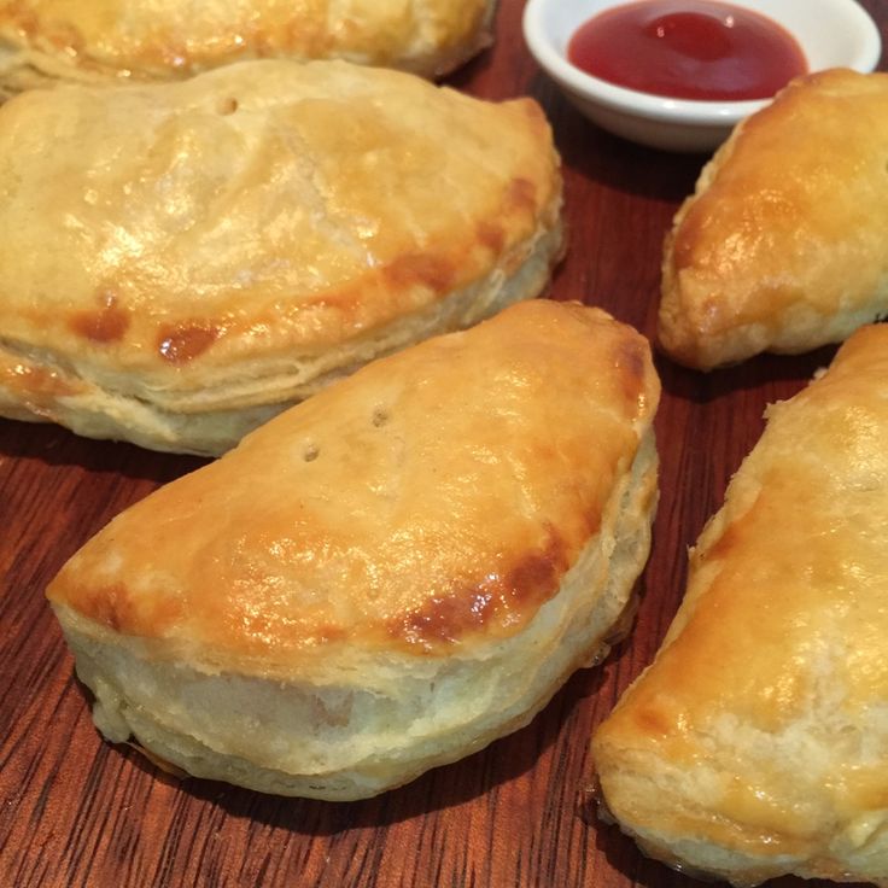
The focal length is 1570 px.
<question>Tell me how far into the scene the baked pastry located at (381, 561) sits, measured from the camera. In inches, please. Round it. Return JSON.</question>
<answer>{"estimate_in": 10}</answer>
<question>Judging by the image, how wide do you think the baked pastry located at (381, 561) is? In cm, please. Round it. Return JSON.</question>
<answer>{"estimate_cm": 7}</answer>
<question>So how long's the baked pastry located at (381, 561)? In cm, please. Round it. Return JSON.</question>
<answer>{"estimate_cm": 11}</answer>
